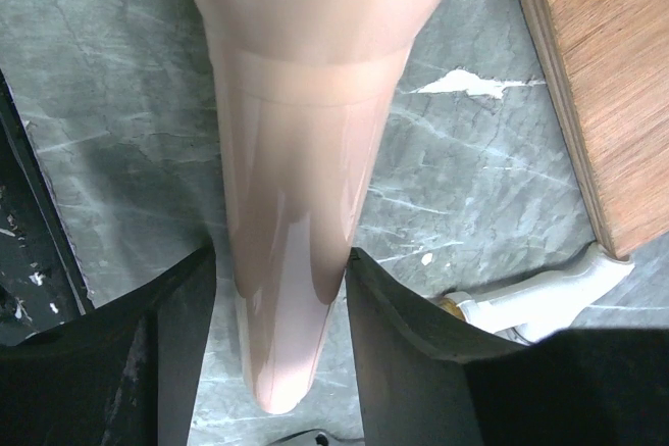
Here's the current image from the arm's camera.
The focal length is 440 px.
Q: Does the left half of the photo contain more or less of the board at pixel (638, 90) than the right half?
1) less 2) more
A: 1) less
Q: After rotating the image 360 degrees, does the white fitting at pixel (547, 292) appear to the left of the mic at pixel (303, 160)?
1) yes 2) no
A: 2) no
Q: In a mirrored, selfie-style preview of this shot, which way from the mic at pixel (303, 160) is the white fitting at pixel (547, 292): left or right?
1) right 2) left
A: 2) left
Q: If the gripper traveled in a straight line from the camera to each object, which trip would be longer, the white fitting at pixel (547, 292) or the mic at pixel (303, 160)?
1) the mic 2) the white fitting
A: 2) the white fitting
Q: If the camera may only move in a straight line, which of the white fitting at pixel (547, 292) or the mic at pixel (303, 160) is the shorter trip to bump?
1) the mic 2) the white fitting
A: 1) the mic
